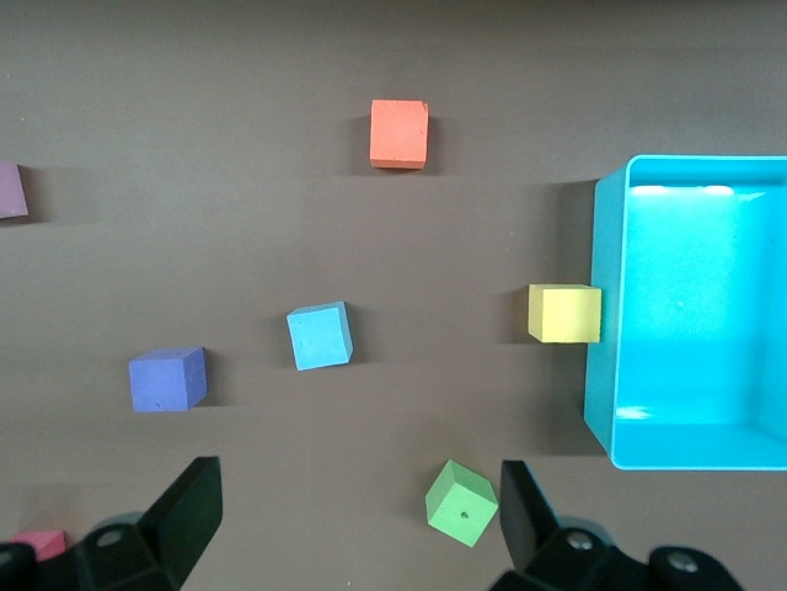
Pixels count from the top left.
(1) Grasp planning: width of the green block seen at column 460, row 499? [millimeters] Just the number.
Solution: 79
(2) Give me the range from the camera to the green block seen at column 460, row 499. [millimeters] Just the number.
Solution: 544
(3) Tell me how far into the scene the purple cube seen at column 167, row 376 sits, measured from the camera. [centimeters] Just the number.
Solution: 53.2
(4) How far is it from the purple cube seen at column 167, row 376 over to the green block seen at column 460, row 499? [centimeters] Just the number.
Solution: 36.0
